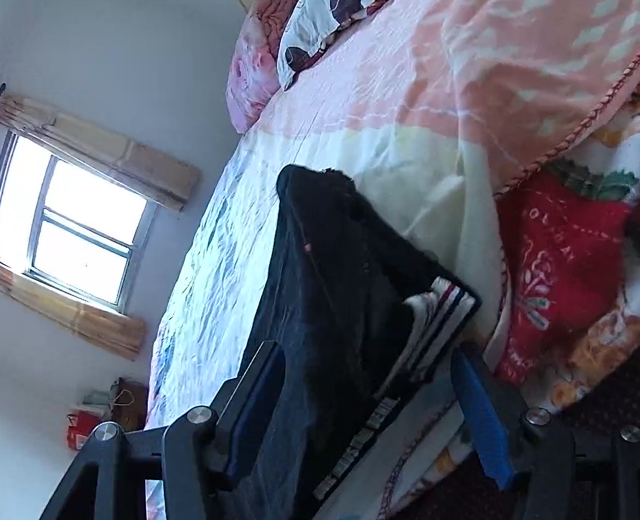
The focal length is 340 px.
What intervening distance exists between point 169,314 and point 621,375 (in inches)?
61.33

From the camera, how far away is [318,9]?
521 millimetres

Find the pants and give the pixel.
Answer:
[329,299]

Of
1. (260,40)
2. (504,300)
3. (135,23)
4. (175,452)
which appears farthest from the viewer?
(135,23)

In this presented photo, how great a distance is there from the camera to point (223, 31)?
1.891m

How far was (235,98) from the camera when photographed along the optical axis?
3.989 feet

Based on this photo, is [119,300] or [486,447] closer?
[486,447]

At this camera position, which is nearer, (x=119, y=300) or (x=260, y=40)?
(x=260, y=40)

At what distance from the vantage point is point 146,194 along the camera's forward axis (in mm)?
2079

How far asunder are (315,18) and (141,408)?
9.361ft

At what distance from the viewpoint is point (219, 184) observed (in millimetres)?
1414

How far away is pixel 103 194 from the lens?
7.152 feet

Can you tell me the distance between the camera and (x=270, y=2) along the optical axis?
3.120 ft

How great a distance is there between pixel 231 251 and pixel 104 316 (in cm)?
230.6

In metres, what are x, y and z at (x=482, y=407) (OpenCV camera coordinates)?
(0.041, 0.039, 0.075)

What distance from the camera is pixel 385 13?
0.351m

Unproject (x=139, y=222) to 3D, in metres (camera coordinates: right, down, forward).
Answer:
(-1.363, -0.276, 2.285)

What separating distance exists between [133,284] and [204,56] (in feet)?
5.742
